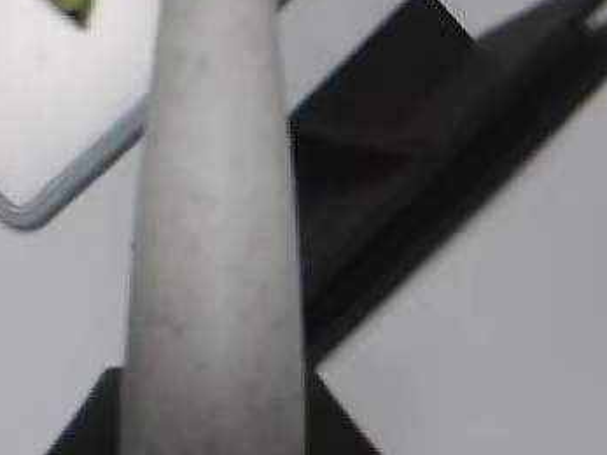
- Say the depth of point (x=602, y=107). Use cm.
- The camera is 36.9 centimetres from point (x=602, y=107).
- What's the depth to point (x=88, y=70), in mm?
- Point (x=88, y=70) sits about 327 millimetres away.
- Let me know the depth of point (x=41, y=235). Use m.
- Roughly 0.331 metres.
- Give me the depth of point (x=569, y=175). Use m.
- Somewhere near 0.368 metres.
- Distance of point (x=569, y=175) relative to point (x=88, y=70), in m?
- Around 0.199 metres, point to point.
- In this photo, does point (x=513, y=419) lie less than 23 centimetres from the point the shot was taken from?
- No
